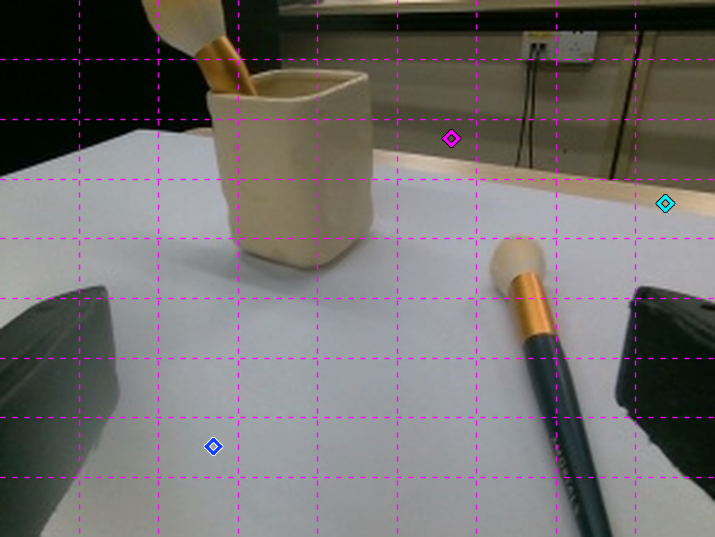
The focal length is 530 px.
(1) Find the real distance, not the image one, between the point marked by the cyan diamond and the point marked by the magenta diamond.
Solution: The distance from the point marked by the cyan diamond to the point marked by the magenta diamond is 46.1 inches.
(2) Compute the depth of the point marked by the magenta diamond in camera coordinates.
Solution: From the lens, the point marked by the magenta diamond is about 61.9 inches away.
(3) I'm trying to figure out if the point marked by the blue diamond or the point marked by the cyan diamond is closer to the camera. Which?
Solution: Between the point marked by the blue diamond and the point marked by the cyan diamond, the one that comes first in depth is the point marked by the blue diamond.
